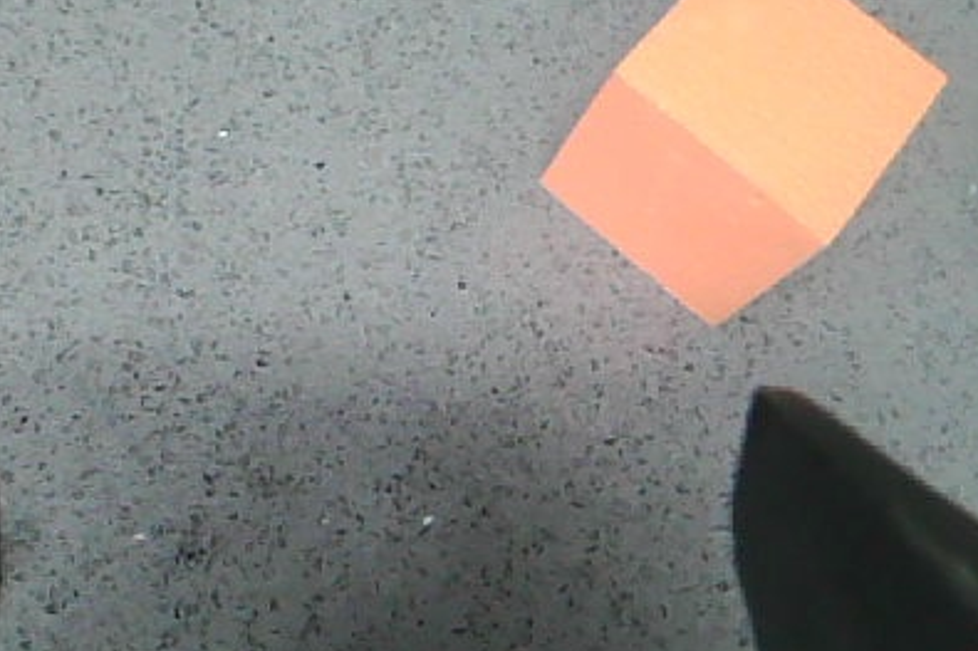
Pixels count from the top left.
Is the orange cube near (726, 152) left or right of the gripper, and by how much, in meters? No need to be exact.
Right: 0.08 m

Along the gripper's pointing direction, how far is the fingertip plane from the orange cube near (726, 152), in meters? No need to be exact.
About 0.16 m

